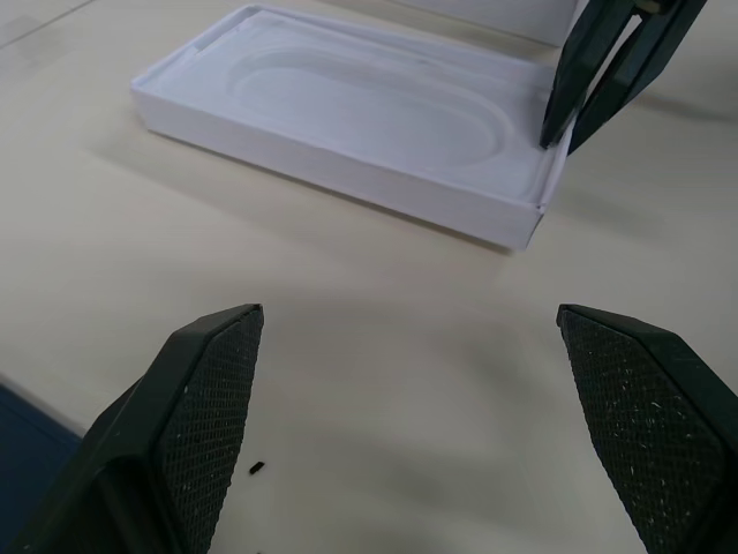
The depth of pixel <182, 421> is 63 mm.
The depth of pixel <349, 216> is 178 mm.
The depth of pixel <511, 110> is 201 mm.
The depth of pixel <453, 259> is 167 mm.
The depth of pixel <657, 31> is 157 mm.
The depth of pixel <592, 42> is 161 mm.
